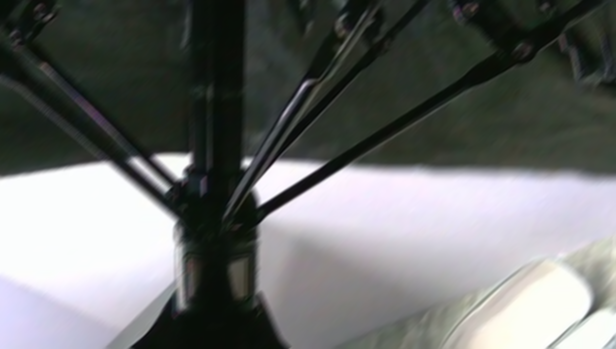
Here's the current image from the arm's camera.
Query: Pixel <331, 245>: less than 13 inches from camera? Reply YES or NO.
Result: NO
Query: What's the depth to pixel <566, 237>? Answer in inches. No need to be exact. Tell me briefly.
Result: In this image, the depth of pixel <566, 237> is roughly 26 inches.
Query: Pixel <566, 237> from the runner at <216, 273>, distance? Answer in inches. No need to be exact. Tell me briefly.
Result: The estimated distance from the runner at <216, 273> to pixel <566, 237> is 24 inches.
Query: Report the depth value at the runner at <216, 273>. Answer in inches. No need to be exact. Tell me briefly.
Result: In this image, the depth of the runner at <216, 273> is roughly 5 inches.
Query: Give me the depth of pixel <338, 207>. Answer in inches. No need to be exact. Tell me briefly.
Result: Seen from the camera, pixel <338, 207> lies at a depth of 27 inches.
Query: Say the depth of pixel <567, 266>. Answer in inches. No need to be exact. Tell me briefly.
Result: In this image, the depth of pixel <567, 266> is roughly 26 inches.
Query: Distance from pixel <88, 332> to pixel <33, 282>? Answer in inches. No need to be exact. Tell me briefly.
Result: The direct distance between pixel <33, 282> and pixel <88, 332> works out to 5 inches.
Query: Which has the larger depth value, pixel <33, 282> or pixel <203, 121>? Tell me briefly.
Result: Of pixel <33, 282> and pixel <203, 121>, the one sitting further away is pixel <33, 282>.
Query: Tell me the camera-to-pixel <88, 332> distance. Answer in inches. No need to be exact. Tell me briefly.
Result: Measured from the camera, pixel <88, 332> is 38 inches away.
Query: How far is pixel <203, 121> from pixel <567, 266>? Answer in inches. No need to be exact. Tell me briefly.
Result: A straight line from pixel <203, 121> to pixel <567, 266> would be 25 inches long.
